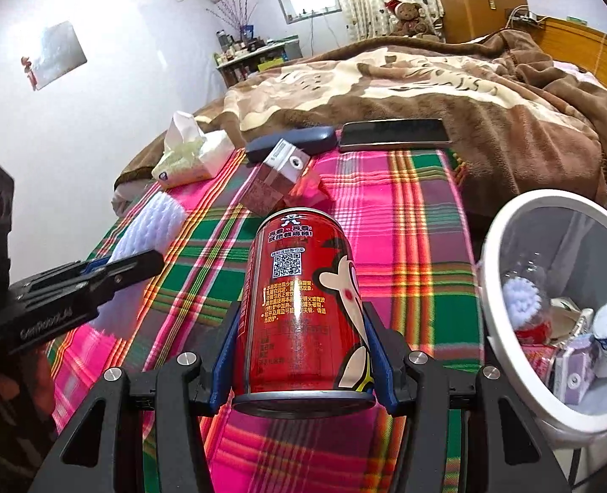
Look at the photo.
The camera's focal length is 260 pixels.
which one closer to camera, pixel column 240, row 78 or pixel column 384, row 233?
pixel column 384, row 233
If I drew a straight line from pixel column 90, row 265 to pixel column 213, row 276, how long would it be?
roughly 12.3 centimetres
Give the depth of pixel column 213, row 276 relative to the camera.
roughly 24.7 centimetres
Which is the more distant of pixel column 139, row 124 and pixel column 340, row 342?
pixel column 139, row 124
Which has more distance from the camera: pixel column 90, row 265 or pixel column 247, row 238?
pixel column 247, row 238
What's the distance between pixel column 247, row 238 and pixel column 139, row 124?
roughly 164.1 centimetres
